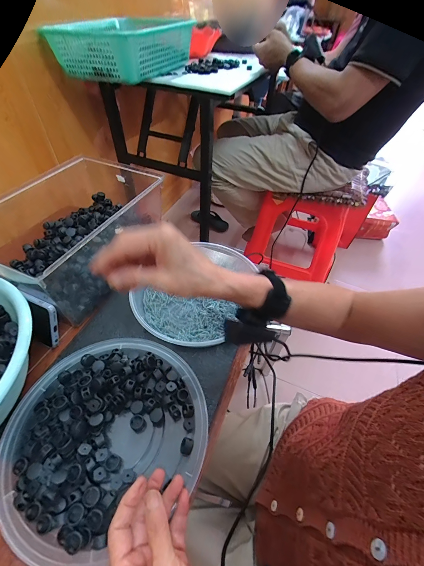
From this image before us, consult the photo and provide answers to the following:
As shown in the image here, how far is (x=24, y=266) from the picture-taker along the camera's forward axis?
18.02 inches

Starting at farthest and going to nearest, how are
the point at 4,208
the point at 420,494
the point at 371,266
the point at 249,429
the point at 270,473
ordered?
1. the point at 371,266
2. the point at 4,208
3. the point at 249,429
4. the point at 270,473
5. the point at 420,494

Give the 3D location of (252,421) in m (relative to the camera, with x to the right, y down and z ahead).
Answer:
(0.071, 0.243, 0.449)

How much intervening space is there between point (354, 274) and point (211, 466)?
1.515 meters

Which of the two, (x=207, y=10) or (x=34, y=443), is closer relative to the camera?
(x=34, y=443)

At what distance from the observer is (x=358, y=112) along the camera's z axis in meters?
0.645

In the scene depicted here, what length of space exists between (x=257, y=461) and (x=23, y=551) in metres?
0.307

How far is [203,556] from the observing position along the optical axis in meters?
0.341

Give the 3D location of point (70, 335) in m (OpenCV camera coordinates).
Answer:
(-0.235, 0.087, 0.424)

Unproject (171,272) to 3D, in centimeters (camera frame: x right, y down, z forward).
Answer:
(-3.8, -1.0, 24.4)

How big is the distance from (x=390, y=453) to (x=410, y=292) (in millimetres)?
170

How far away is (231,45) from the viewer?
93.2cm

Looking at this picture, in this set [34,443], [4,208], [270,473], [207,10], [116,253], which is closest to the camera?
[116,253]

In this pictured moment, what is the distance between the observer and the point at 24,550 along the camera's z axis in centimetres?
24.4

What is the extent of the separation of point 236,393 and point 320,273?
620 mm

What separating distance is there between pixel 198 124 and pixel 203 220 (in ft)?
2.134

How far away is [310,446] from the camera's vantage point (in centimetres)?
32.4

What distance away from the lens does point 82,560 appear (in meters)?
0.244

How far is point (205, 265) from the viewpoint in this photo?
0.854 feet

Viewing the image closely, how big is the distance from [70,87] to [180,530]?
113.2cm

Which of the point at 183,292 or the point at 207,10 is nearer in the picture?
the point at 183,292

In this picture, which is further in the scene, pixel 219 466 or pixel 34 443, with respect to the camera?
pixel 219 466

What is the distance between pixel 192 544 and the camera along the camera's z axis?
347mm
